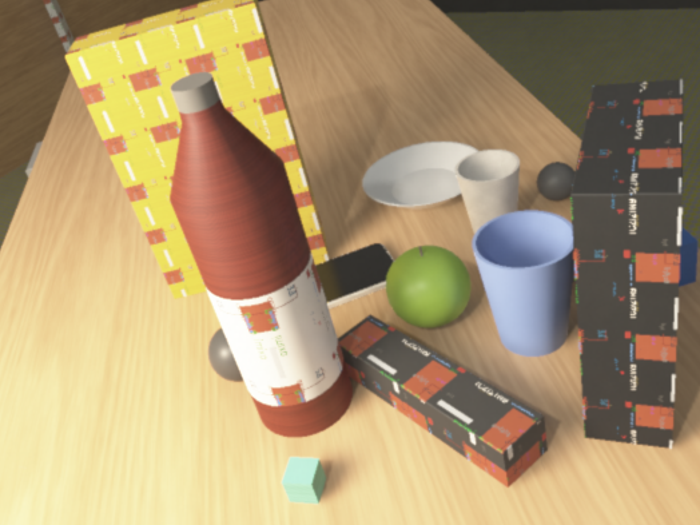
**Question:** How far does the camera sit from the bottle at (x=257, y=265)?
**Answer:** 533 millimetres

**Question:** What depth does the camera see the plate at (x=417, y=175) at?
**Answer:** 942 millimetres

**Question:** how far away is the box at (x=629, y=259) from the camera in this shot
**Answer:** 466 millimetres

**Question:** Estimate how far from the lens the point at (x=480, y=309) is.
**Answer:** 722 millimetres

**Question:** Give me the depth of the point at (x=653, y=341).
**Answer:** 499 millimetres

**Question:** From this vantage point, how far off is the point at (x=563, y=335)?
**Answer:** 652 millimetres

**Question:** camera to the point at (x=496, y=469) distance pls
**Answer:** 555 millimetres

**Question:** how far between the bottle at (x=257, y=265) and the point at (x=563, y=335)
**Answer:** 284 millimetres

